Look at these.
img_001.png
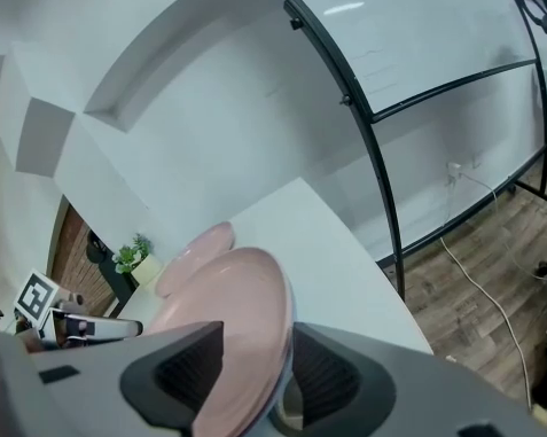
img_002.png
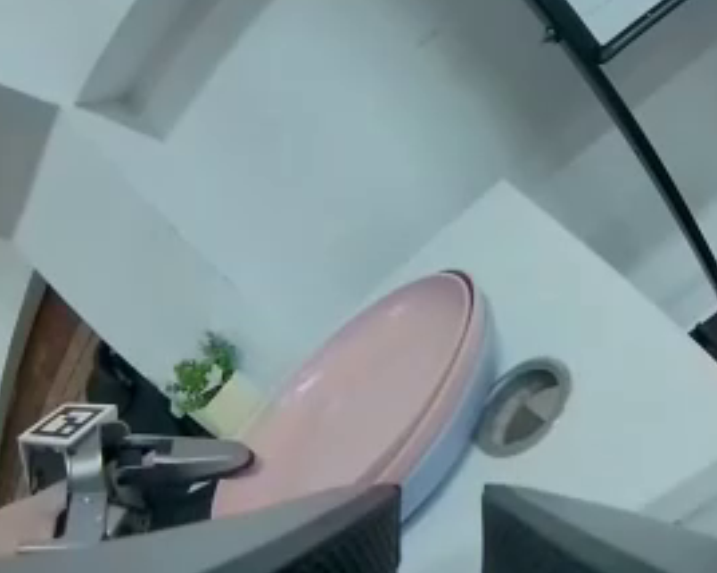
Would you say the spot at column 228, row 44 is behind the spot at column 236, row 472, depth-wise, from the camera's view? Yes.
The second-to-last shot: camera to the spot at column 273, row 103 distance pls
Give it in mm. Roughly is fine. 596
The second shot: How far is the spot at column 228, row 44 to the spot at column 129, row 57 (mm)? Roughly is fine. 226
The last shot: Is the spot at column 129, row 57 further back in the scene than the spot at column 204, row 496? Yes.
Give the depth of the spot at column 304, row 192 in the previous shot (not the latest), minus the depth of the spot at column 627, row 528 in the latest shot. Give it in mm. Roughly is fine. 351
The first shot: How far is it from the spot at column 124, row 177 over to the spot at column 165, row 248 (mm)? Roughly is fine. 325
